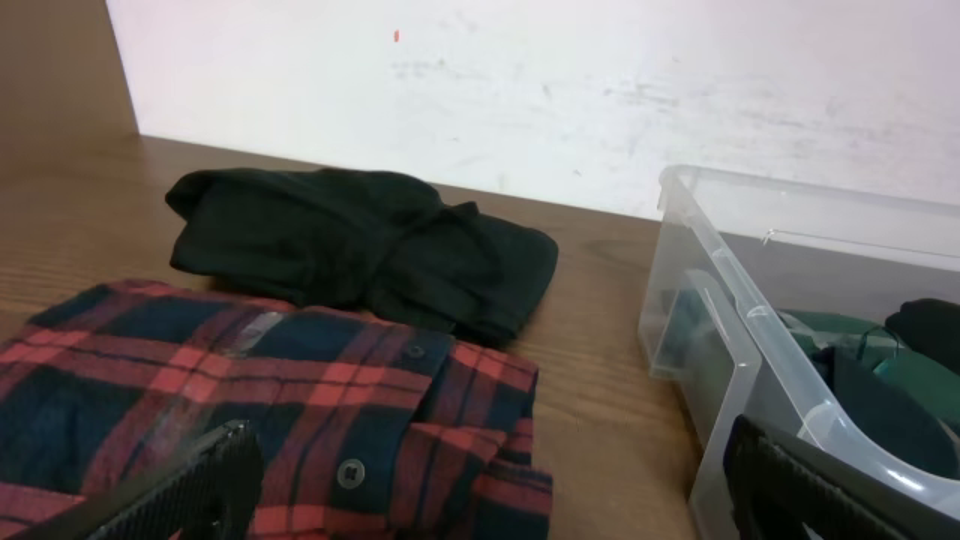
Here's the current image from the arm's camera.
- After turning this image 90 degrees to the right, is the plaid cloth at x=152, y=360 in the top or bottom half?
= top
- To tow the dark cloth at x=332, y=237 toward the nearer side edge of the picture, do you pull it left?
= yes
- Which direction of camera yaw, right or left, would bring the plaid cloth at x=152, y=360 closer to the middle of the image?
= left
